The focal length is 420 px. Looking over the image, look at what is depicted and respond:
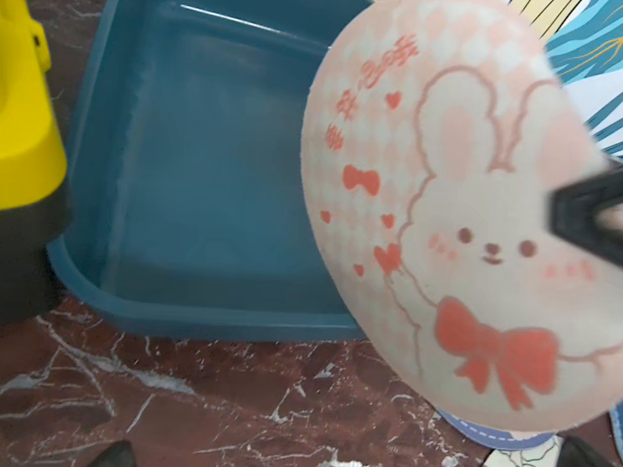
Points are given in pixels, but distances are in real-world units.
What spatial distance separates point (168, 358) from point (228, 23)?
0.326m

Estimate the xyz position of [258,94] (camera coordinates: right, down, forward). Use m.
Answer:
(-0.049, -0.128, 0.415)

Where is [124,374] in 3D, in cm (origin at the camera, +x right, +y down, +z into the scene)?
(-10.9, 7.7, 26.5)

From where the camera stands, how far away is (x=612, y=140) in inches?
24.19

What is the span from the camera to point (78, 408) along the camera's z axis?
0.250m

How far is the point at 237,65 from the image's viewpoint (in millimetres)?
427

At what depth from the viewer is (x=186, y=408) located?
10.44 inches

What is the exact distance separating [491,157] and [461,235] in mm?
30

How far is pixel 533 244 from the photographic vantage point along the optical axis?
0.146m

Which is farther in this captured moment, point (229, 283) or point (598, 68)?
point (598, 68)

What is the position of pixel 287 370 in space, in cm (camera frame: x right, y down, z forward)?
(-1.4, 8.6, 29.5)

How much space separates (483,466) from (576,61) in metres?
0.479

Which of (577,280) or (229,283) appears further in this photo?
(229,283)

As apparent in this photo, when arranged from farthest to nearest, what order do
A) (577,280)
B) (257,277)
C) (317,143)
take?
(257,277), (317,143), (577,280)

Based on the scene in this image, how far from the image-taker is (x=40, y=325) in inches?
10.42

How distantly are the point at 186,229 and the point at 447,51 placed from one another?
22.2 cm

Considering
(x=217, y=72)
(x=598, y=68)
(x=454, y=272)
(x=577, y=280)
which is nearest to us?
(x=577, y=280)

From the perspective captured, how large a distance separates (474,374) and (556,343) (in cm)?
3.4

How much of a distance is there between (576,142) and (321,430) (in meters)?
0.224

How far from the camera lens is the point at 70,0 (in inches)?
15.92

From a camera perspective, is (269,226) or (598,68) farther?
(598,68)

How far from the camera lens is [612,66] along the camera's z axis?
1.706 ft

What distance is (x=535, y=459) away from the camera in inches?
12.48
